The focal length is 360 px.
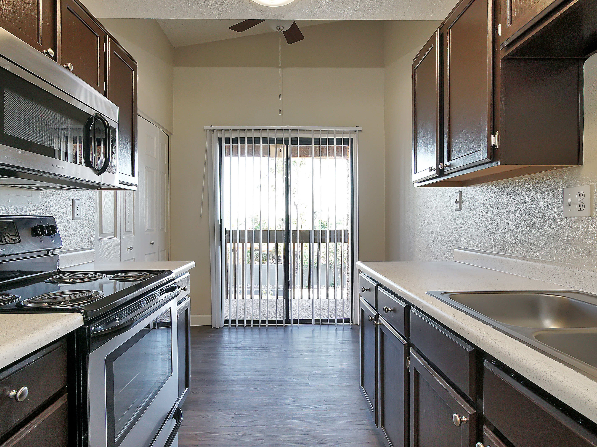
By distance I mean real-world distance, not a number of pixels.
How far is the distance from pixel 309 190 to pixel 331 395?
85.0 inches

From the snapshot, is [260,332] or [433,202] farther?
[260,332]

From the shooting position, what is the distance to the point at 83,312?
3.41 feet

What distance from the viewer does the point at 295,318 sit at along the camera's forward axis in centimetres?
407

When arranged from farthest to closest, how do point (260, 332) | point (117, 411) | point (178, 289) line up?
point (260, 332)
point (178, 289)
point (117, 411)

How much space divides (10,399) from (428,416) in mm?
1204

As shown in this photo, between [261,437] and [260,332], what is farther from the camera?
[260,332]

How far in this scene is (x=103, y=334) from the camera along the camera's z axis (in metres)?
1.09

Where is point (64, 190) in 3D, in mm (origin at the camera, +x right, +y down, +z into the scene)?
(-1303, -181, 1973)

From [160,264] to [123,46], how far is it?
1797mm

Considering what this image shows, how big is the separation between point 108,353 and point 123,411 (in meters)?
0.27

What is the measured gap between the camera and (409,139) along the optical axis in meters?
3.32

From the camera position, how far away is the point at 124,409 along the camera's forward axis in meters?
1.25

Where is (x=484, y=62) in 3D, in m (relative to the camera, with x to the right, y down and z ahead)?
(0.74, -0.64, 1.46)

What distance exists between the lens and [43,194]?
181 cm

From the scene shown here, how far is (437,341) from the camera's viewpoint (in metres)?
1.17

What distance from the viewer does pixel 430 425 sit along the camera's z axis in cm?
124

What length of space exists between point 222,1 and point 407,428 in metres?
2.36

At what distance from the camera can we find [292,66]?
4.06 m

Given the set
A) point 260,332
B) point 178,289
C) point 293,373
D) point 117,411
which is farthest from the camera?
point 260,332

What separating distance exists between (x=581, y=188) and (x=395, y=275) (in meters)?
0.81

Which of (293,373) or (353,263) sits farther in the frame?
(353,263)

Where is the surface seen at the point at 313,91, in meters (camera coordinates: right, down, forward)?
(0.16, -1.49, 4.07)
